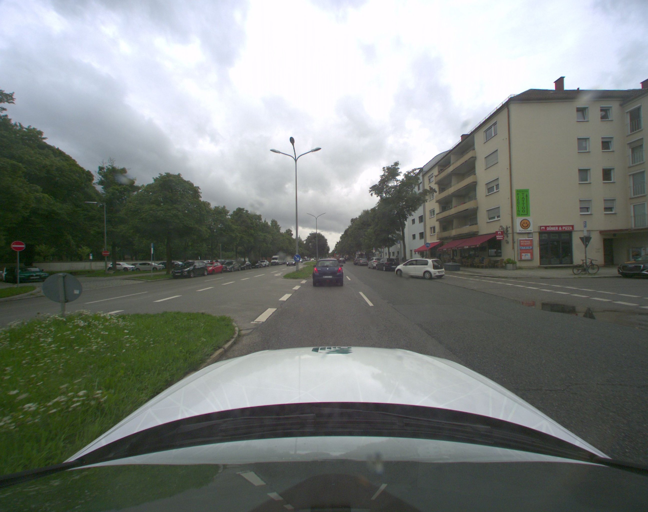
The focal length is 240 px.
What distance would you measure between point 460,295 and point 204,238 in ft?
106

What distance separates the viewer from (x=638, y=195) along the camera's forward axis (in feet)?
67.9

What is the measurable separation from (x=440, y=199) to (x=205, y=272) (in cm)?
3269

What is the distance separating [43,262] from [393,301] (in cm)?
5593

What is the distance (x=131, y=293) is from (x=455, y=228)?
107ft

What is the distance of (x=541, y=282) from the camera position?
13.1 m

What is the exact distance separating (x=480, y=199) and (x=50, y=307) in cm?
3280

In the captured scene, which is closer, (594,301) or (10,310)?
(594,301)

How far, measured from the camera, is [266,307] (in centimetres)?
751

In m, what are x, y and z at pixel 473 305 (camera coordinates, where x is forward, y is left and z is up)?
(7.70, -4.60, -1.60)

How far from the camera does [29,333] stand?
4.17m

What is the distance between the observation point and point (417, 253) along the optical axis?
44632 mm

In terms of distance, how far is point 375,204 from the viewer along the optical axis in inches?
1222

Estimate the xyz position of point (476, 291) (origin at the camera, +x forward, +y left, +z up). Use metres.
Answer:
(10.83, -6.63, -1.62)

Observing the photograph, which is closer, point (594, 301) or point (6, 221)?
point (594, 301)

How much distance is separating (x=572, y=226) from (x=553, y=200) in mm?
2689

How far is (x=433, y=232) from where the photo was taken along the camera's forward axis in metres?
38.1

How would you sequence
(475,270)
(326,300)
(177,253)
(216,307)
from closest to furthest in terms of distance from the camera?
(216,307), (326,300), (475,270), (177,253)

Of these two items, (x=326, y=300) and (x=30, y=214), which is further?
(x=30, y=214)

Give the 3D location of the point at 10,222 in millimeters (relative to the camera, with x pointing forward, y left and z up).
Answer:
(12945, 16974, 1666)

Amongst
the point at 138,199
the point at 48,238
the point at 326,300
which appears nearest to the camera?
the point at 326,300

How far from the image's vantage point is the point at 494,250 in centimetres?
2613

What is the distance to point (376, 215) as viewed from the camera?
111ft
